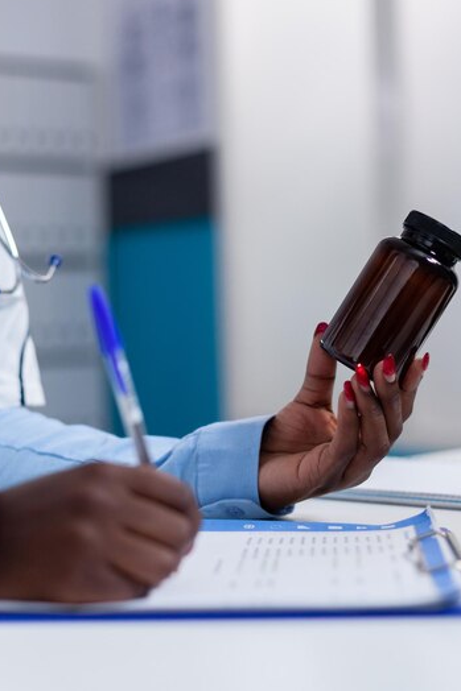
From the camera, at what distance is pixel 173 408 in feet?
10.5

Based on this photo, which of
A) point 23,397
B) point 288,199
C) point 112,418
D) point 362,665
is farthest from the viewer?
point 112,418

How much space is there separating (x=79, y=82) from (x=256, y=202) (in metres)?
0.87

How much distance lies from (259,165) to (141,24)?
76 centimetres

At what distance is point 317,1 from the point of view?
268cm

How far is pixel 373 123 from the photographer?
250 cm

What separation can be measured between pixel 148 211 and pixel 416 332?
2.55 m

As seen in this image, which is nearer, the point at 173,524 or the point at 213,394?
the point at 173,524

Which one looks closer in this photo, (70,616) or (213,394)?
(70,616)

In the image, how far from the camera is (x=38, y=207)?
331 cm

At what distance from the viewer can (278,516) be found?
2.93 ft

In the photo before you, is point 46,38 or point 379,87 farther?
point 46,38

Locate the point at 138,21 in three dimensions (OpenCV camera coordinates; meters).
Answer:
(-0.26, -0.92, 3.37)

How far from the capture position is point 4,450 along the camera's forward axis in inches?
38.6

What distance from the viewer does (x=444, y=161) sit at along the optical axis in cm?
233

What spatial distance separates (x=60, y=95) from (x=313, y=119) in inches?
38.7

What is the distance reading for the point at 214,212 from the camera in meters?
3.02

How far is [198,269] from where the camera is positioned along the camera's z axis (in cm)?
308

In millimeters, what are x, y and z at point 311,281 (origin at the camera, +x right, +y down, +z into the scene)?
(181, -144, 2702)

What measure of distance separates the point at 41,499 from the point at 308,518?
400 mm

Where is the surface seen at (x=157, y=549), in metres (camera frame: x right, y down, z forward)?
(-0.03, 0.09, 0.55)

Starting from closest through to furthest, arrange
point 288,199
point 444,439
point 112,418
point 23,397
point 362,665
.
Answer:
point 362,665 → point 23,397 → point 444,439 → point 288,199 → point 112,418

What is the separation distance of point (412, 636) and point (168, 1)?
9.54ft
